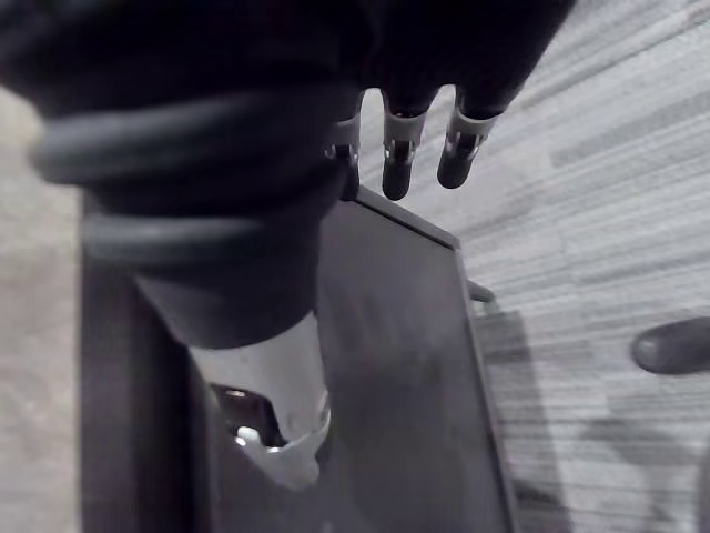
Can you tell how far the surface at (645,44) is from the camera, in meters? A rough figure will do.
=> ~0.56 meters.
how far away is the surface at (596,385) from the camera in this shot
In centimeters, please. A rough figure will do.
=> ~54 centimeters.
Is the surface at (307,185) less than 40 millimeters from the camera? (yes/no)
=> No.
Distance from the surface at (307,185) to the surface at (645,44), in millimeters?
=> ~829 millimeters.
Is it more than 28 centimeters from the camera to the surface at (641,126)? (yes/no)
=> Yes.
